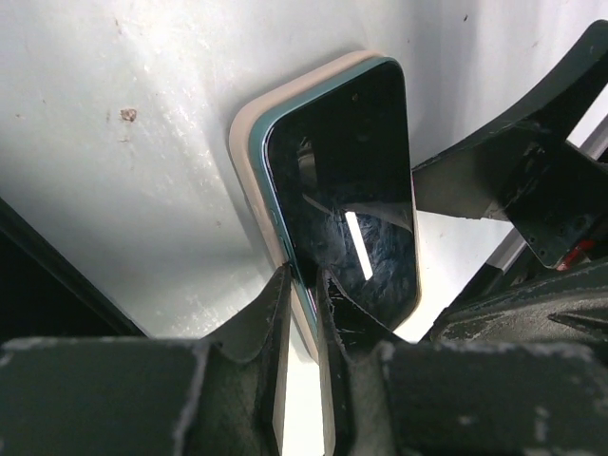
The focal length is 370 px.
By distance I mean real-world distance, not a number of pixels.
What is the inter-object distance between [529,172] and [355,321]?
150 millimetres

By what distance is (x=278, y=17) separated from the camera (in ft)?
0.39

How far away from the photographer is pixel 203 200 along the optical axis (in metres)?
0.12

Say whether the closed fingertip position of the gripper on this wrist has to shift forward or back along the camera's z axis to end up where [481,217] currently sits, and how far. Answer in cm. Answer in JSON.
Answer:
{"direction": "forward", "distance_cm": 5.3}

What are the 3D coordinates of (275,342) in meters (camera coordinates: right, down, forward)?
(-0.007, 0.025, 0.082)

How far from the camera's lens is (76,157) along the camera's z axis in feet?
0.31

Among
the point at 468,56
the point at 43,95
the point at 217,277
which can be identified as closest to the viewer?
the point at 43,95

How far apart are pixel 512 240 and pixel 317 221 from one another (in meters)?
0.30

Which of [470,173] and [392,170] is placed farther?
[470,173]

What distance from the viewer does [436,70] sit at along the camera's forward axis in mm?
185

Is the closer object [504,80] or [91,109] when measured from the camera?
[91,109]

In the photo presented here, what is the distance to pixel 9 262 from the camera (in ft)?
0.28

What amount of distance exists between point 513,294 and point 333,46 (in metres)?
0.11

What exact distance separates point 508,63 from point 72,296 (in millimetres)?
261

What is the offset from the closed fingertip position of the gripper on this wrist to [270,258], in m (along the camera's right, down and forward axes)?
(-0.014, -0.006, 0.005)

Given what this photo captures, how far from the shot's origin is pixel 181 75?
0.347 ft

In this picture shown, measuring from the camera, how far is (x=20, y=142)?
0.286 ft

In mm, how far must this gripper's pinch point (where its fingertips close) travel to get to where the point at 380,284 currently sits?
50

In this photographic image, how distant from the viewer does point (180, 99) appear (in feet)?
0.35

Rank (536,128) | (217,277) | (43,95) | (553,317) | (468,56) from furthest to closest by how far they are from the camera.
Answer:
(468,56) → (536,128) → (217,277) → (553,317) → (43,95)

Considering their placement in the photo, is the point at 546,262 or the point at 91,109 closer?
the point at 91,109

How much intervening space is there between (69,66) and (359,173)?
9.7 cm

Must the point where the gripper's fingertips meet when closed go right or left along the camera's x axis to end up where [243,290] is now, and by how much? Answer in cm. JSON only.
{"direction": "left", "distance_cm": 2.4}

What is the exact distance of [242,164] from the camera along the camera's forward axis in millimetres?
121

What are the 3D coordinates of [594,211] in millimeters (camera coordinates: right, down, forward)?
(128, -9, 164)

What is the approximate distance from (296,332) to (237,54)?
0.421 ft

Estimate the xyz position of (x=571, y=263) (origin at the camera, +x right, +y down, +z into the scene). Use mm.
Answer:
(125, 15, 174)
